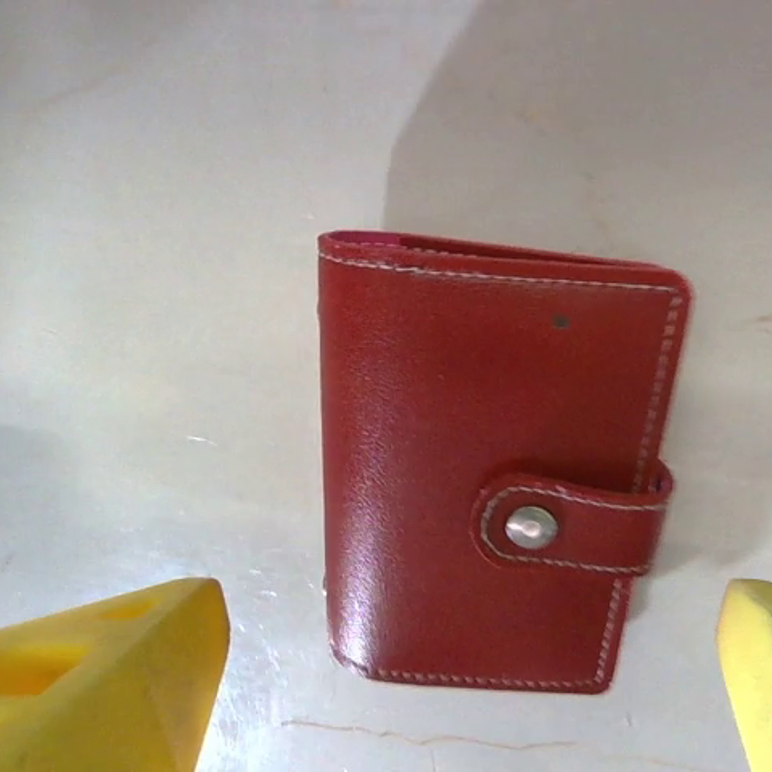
Lining up the fingers on the wallet at (497,378) means moving them 0.2 inches right and 0.7 inches up.
Along where the gripper points, the separation between its tips and the wallet at (497,378) is 1.6 inches.
